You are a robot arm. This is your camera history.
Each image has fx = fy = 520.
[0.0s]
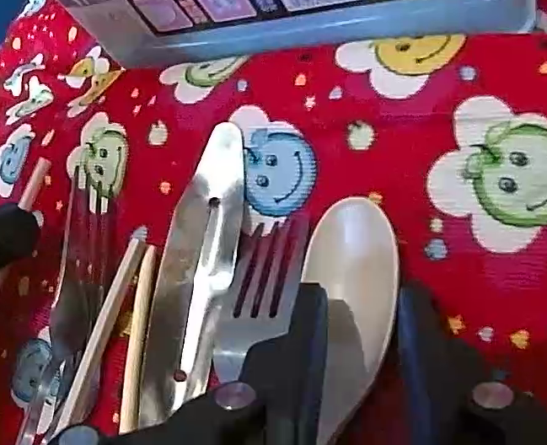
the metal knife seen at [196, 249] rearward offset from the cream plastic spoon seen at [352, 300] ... 30 millimetres
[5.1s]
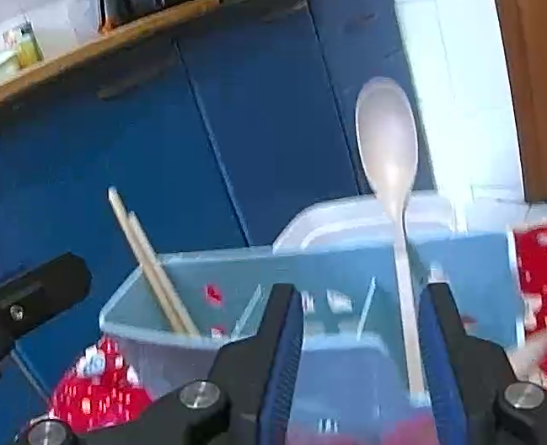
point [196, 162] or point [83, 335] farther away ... point [196, 162]
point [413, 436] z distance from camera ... 201 millimetres
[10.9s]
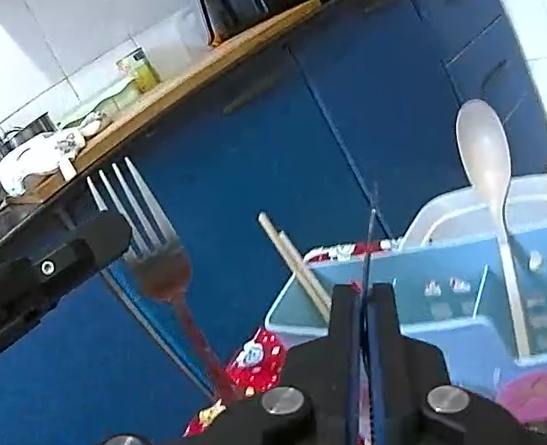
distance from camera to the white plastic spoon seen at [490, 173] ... 259 millimetres
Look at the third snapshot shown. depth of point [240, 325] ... 832 millimetres
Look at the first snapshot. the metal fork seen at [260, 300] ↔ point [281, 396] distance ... 54 millimetres
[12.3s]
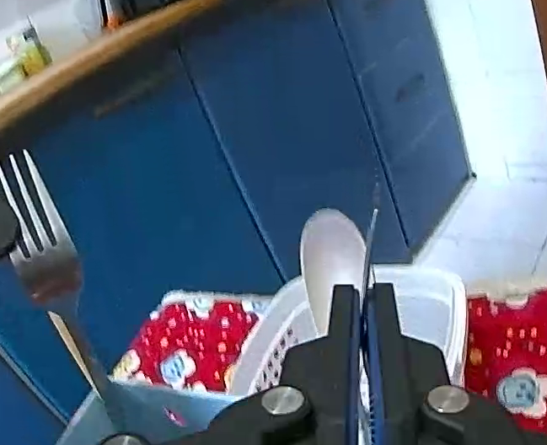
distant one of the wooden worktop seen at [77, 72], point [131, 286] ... point [131, 286]
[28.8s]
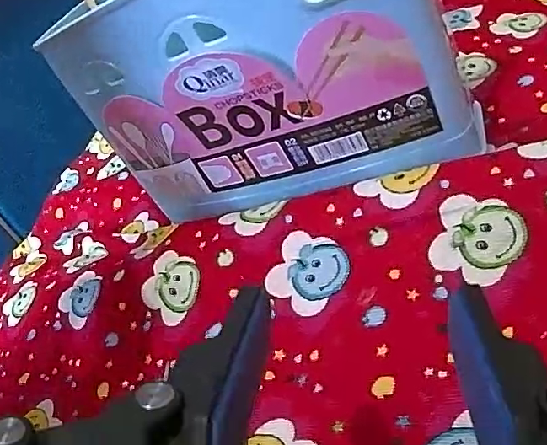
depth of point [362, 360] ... 184 millimetres
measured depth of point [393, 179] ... 222 millimetres
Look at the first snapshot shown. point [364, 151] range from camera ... 142 millimetres
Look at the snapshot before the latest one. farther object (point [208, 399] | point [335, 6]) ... point [335, 6]
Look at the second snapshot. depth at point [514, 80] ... 1223 millimetres
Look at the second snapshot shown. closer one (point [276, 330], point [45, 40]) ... point [276, 330]
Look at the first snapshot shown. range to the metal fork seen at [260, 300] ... 140 millimetres
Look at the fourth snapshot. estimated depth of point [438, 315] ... 307 millimetres
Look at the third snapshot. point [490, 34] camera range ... 1232 millimetres
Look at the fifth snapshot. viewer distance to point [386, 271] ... 203 millimetres
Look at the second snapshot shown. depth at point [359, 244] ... 235 millimetres
